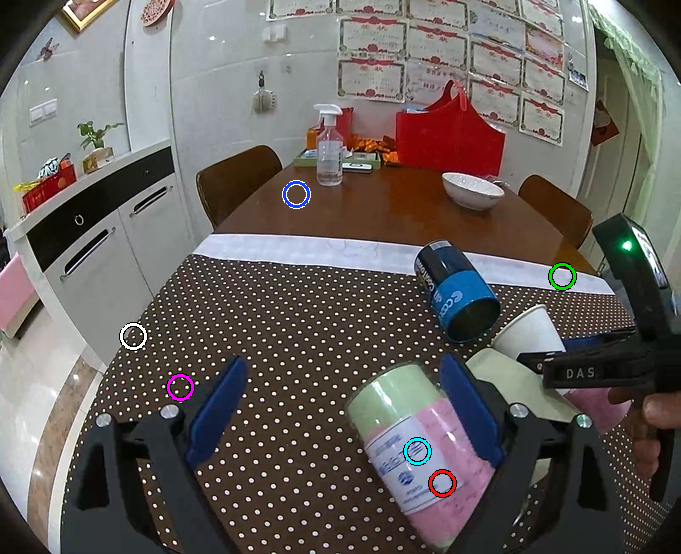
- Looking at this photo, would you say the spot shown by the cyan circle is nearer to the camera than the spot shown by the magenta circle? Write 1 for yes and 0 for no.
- 1
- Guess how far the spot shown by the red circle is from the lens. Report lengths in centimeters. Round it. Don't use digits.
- Ten centimetres
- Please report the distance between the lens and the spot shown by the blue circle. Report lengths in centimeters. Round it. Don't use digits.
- Fifty-nine centimetres
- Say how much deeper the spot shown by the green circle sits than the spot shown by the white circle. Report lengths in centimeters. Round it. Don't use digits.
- Twelve centimetres
